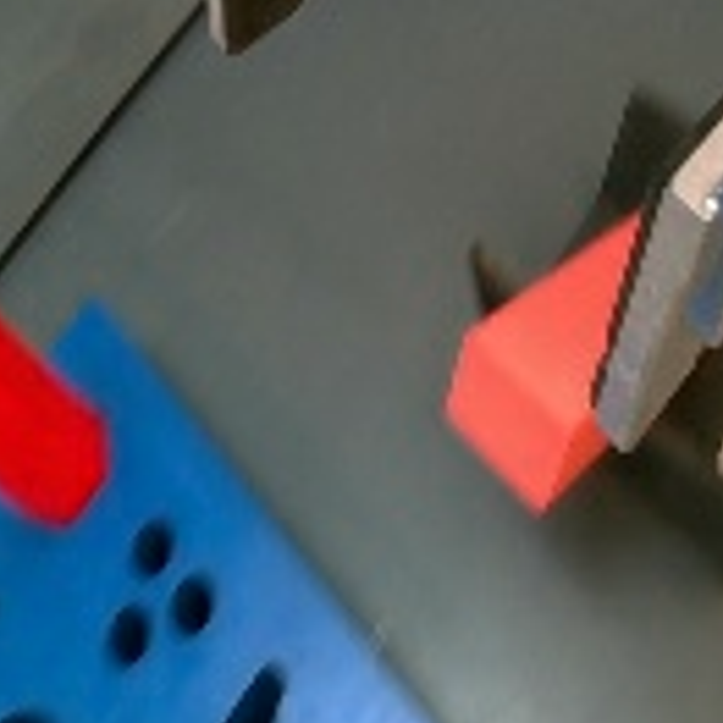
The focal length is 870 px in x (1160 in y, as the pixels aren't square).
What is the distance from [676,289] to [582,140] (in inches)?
12.57

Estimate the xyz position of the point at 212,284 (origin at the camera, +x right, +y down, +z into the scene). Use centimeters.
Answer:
(-7.6, -3.0, 44.3)

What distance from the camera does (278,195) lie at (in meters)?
0.45

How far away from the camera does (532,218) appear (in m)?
0.41

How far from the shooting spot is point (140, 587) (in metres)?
0.34

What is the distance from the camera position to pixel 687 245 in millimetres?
105

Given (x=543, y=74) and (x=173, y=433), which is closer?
(x=173, y=433)

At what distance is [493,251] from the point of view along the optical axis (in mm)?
406

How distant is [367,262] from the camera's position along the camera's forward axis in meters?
0.42

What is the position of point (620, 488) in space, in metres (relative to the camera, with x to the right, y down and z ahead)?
(0.106, 0.039, 0.353)

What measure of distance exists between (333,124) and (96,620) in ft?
0.74

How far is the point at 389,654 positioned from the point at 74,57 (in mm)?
304

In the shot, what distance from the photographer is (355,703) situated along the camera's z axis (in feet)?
0.99

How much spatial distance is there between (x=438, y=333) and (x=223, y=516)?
0.12 metres

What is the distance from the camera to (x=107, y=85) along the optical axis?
489 millimetres

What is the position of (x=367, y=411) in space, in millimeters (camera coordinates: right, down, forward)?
(3, 17, 395)

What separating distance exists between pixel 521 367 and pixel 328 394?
0.519 ft

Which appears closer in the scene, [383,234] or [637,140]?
[637,140]

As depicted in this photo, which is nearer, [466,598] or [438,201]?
[466,598]

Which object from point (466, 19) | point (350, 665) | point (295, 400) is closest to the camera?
point (350, 665)

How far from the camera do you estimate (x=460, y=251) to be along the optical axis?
1.348ft

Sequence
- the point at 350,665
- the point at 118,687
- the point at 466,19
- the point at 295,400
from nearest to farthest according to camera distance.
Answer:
the point at 350,665 → the point at 118,687 → the point at 295,400 → the point at 466,19
